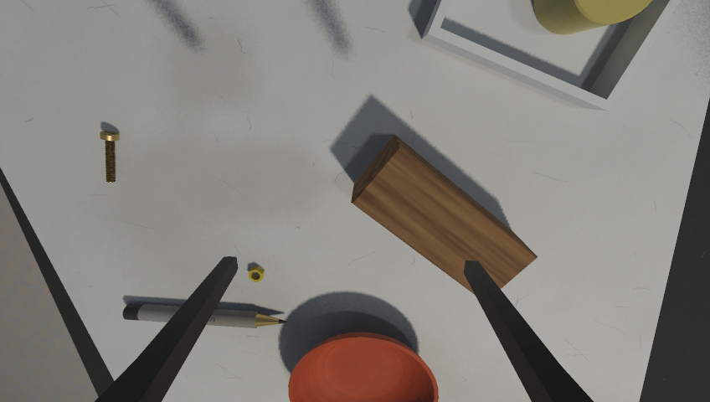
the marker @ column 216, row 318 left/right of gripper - left
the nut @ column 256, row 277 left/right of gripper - left
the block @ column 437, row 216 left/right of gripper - right
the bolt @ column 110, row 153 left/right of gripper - left
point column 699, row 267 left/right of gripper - right
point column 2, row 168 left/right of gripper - left
